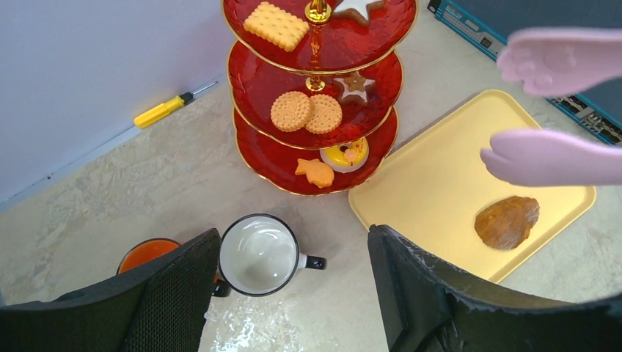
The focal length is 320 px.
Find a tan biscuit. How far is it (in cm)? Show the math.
Location: (327, 116)
Endpoints: (313, 113), (341, 118)
Size in the image = sqrt((341 - 313)^2 + (118 - 113)^2) = 28 px
Actual size: about 3.2 cm
Depth = focal length * actual size / size in the image = 320 * 3.2 / 28 = 36.6 cm
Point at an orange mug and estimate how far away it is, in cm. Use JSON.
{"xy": [152, 248], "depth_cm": 36.1}
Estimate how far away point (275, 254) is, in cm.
41.1
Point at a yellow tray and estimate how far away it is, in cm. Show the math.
Location: (430, 188)
Endpoints: (420, 134), (524, 261)
Size in the image = sqrt((524 - 420)^2 + (261 - 134)^2) = 164 px
Actual size: about 22.5 cm
Depth = focal length * actual size / size in the image = 320 * 22.5 / 164 = 43.9 cm
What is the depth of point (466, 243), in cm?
43.3
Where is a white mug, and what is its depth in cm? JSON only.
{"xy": [262, 258], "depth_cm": 41.2}
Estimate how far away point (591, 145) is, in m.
0.115
